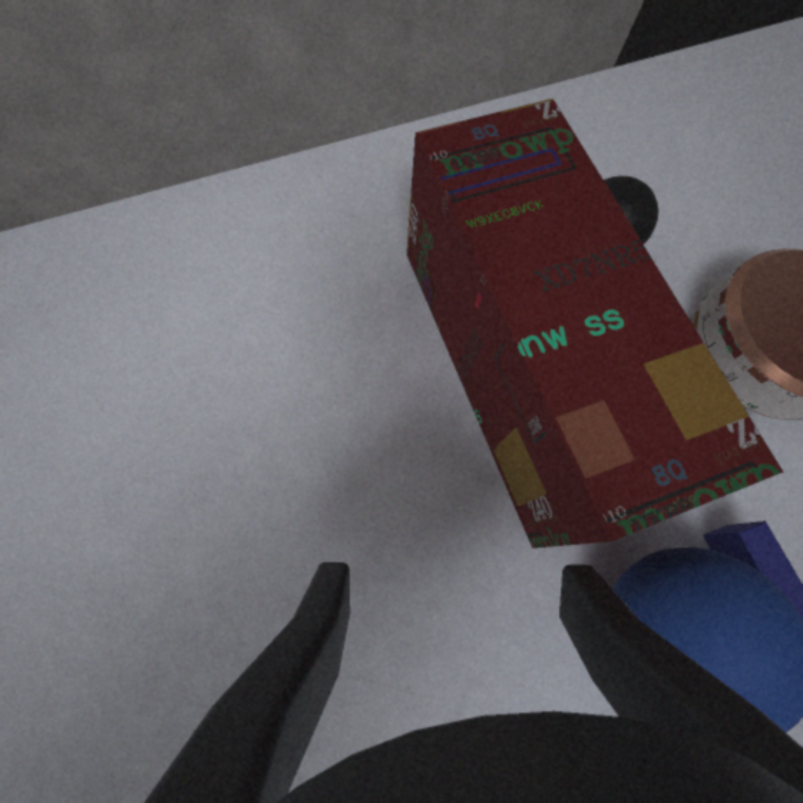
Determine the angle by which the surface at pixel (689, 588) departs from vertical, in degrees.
41
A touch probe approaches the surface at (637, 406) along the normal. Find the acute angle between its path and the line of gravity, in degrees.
0
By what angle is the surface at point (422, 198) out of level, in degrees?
90
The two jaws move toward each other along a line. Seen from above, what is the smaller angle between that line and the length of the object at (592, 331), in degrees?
70
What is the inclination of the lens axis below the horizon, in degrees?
71
